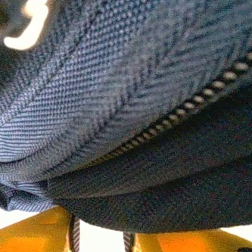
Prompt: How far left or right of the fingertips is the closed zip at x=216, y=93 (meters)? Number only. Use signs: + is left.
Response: -0.020

